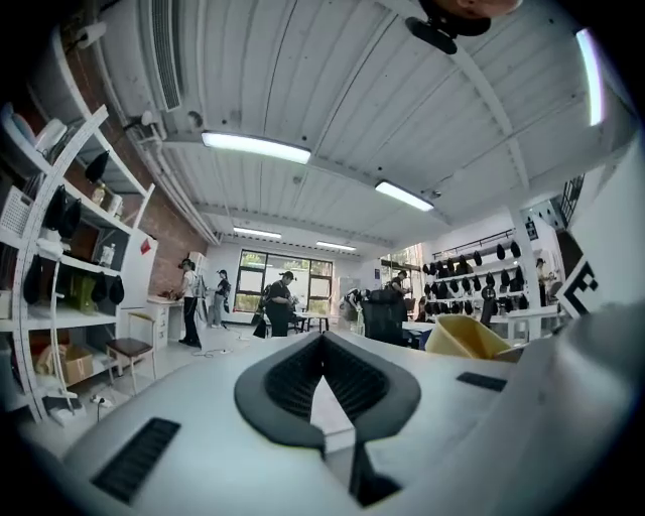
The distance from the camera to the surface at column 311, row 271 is 539 centimetres.
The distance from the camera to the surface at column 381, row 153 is 179 centimetres.
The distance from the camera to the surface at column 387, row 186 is 191 centimetres.
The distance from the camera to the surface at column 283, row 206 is 324 centimetres.
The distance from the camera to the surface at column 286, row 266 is 517 centimetres.
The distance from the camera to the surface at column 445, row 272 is 259 centimetres.
